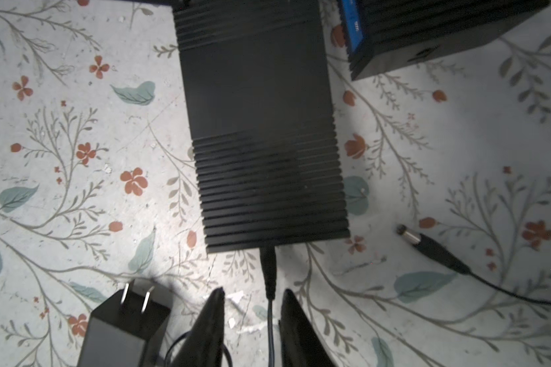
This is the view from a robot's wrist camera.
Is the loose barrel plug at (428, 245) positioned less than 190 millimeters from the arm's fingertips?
Yes.
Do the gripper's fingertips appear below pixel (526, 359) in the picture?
No.
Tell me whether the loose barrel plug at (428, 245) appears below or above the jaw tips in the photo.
Above.
